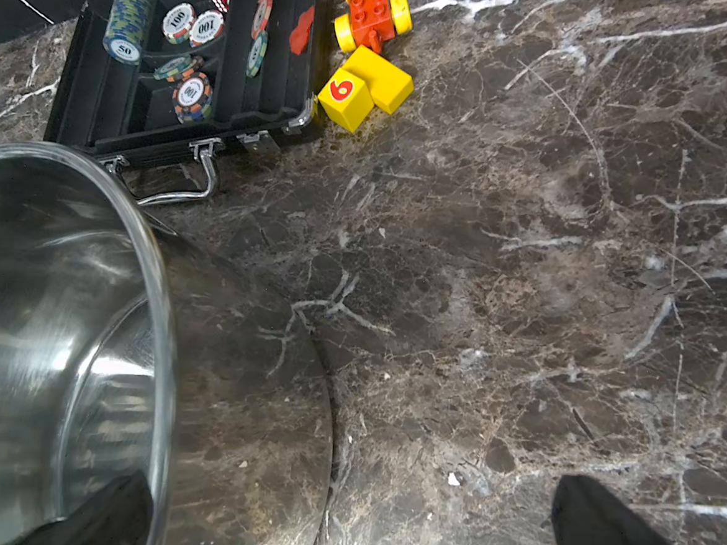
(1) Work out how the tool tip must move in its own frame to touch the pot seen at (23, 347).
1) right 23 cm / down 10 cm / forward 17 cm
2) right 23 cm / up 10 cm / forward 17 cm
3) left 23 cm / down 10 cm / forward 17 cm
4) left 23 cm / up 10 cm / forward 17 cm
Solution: 3
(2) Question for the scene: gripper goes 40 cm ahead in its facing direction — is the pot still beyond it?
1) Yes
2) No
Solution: 2
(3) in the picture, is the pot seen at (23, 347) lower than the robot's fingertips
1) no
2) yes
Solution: 1
